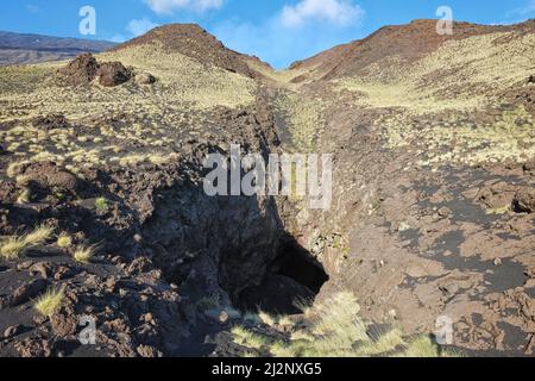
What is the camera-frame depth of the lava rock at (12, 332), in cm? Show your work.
Opposite edges: (2, 335), (22, 326)
Actual span parallel to the image plane ≈ 28.0 cm
Span in pixels = √((22 − 2)² + (335 − 326)²) = 22 px
Focal length ≈ 450 px
Depth = focal length × actual span ÷ span in pixels = 450 × 28.0 ÷ 22 = 572.7 cm
